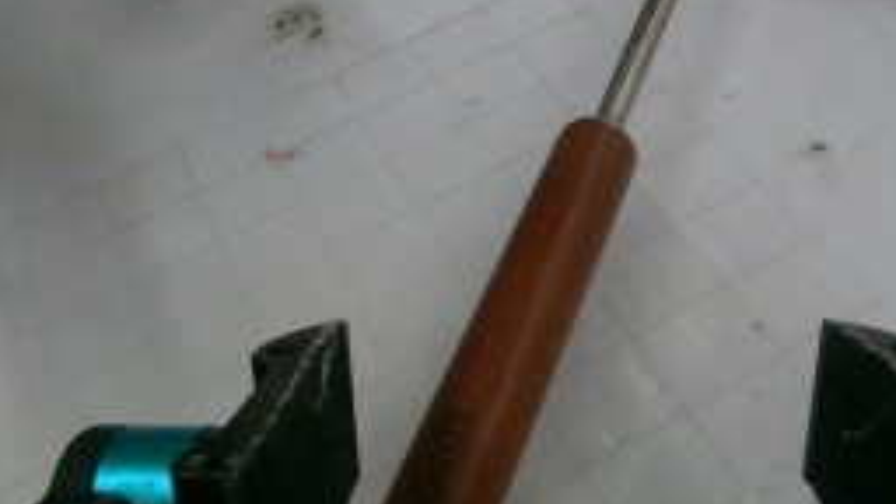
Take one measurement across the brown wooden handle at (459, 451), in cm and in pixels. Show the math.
True size: about 1.6 cm
Opposite edges: (420, 434), (512, 475)
Size in pixels = sqrt((512 - 420)^2 + (475 - 434)^2) = 101 px
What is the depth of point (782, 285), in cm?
16.4
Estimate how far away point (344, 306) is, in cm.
17.8
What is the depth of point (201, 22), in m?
0.24
